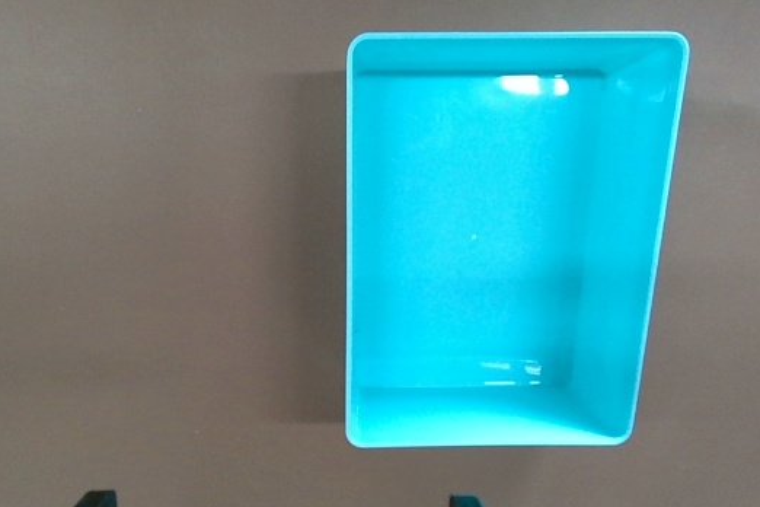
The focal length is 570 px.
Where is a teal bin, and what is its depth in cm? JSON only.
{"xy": [511, 155], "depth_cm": 51.2}
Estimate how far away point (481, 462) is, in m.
0.59
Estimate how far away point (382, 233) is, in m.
0.53
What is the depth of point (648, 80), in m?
0.44
